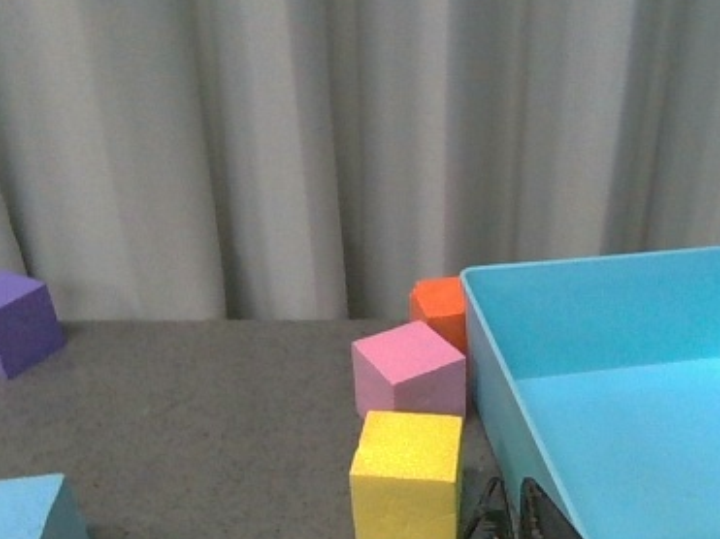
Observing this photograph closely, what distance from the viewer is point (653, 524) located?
452 millimetres

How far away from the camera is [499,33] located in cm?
64.1

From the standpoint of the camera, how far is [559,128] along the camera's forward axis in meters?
0.651

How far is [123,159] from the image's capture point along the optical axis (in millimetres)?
641

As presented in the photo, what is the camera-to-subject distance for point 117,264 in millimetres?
705

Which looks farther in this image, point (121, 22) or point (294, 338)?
point (294, 338)

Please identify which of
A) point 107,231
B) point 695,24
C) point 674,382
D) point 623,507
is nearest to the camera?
point 623,507

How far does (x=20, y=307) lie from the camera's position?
0.645 metres

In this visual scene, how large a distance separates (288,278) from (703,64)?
39.9cm

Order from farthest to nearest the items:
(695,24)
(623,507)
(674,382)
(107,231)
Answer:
(107,231)
(695,24)
(674,382)
(623,507)

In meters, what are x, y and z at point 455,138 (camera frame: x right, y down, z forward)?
(0.079, -0.107, 0.641)

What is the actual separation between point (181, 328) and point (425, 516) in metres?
0.351

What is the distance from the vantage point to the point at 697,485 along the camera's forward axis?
0.480m

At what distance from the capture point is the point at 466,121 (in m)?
0.646

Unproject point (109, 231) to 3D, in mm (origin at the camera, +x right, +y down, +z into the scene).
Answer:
(-213, -31, 687)

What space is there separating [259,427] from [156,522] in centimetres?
10.8

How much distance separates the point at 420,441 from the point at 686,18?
0.424 metres

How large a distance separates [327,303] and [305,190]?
0.364 feet

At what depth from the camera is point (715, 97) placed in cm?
63.0

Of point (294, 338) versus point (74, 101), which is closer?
point (74, 101)

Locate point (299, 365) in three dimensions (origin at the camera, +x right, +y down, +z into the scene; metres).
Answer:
(-0.049, 0.080, 0.643)

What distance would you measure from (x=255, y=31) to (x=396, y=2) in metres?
0.112

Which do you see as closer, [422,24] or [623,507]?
[623,507]
